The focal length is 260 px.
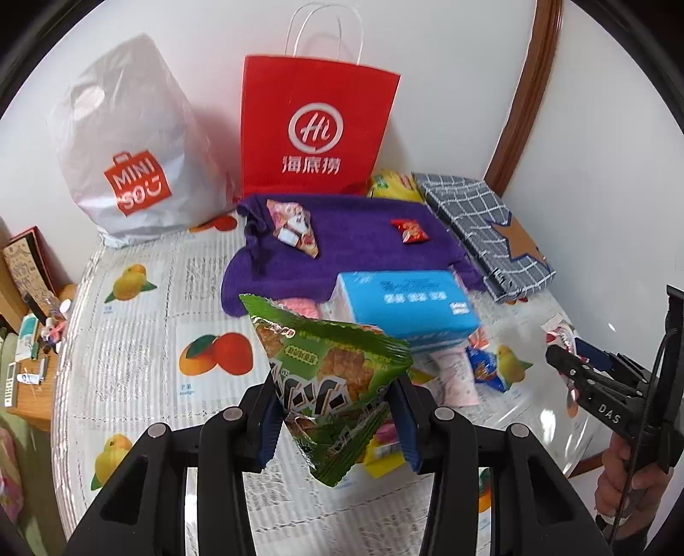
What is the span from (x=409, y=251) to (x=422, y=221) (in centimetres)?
8.8

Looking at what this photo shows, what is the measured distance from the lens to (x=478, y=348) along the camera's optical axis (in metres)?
0.314

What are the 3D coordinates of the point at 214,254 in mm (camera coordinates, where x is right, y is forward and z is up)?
(-176, 344, 62)

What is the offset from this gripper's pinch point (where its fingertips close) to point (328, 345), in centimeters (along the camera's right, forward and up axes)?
(-0.3, -4.0, 1.8)

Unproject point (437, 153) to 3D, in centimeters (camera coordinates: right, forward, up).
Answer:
(25.2, 55.9, 36.5)

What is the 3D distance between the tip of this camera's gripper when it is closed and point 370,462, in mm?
114

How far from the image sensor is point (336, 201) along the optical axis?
0.439 metres

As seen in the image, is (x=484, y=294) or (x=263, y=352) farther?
(x=484, y=294)

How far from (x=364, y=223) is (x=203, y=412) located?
382 millimetres

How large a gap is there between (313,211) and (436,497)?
0.441m

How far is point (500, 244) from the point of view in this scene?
0.479 m

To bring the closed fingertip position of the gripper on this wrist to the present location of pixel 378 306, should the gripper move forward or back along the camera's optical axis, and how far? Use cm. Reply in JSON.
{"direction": "forward", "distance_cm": 12.5}

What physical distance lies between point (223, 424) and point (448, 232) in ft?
1.475

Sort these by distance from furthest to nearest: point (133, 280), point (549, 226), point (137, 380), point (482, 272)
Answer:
point (549, 226) > point (482, 272) > point (133, 280) > point (137, 380)

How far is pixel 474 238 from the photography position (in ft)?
1.337

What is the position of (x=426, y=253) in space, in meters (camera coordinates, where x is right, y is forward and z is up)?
(0.150, 0.424, 0.075)

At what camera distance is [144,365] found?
222 millimetres

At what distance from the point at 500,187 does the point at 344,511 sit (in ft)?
2.795

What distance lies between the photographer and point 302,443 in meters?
0.091

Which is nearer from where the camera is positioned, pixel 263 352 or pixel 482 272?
pixel 263 352

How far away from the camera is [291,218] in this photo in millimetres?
340

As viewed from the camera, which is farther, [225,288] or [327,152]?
[327,152]

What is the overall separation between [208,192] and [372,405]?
1.269ft

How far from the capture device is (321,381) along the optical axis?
0.278 ft

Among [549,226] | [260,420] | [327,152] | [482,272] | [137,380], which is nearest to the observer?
[260,420]

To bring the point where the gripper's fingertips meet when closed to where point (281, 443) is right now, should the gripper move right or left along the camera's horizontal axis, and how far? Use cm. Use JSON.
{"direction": "left", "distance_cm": 5.0}

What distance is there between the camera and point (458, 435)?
2.46 inches
